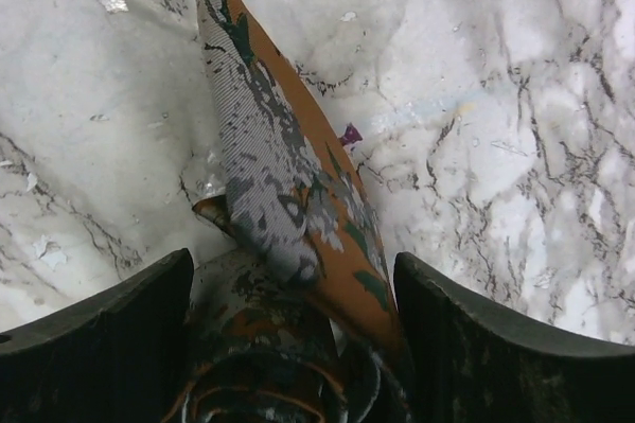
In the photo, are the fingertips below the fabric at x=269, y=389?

No.

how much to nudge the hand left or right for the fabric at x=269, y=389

About 0.2 in to the left, I think.

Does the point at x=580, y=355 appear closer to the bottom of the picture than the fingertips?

Yes.

